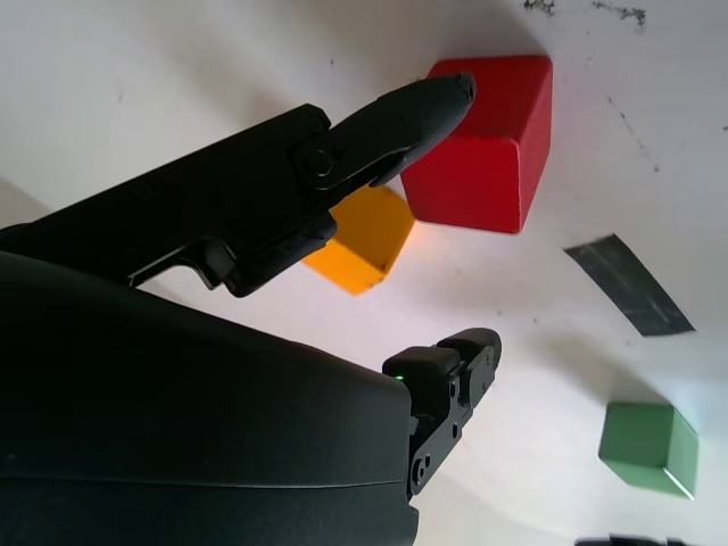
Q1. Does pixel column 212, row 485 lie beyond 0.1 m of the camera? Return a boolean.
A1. false

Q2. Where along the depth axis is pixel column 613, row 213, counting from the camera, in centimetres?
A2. Approximately 21.0 cm.

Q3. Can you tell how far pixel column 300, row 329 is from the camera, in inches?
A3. About 20.2 in.

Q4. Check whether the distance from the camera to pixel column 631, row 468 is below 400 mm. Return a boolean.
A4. true

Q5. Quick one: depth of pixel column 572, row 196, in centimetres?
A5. Roughly 21.3 cm.

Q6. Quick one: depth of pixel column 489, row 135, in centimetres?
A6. Maybe 14.5 cm.

